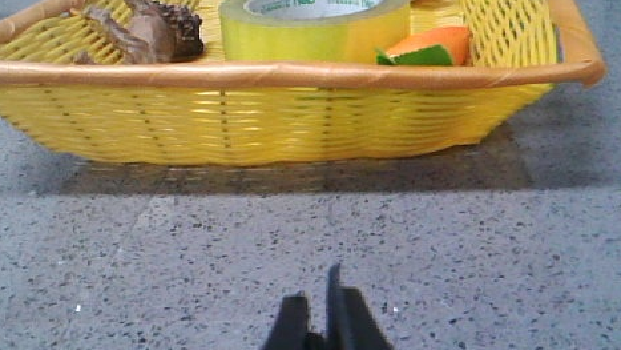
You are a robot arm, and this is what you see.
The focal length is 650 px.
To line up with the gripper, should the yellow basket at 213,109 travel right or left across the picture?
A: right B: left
A
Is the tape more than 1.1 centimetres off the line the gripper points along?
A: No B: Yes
B
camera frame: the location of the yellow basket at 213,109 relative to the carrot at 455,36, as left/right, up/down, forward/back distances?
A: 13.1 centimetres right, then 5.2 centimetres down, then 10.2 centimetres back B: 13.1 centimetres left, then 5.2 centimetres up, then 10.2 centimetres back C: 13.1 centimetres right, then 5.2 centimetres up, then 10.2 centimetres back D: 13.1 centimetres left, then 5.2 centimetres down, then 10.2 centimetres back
D
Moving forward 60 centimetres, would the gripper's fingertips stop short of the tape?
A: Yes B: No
B
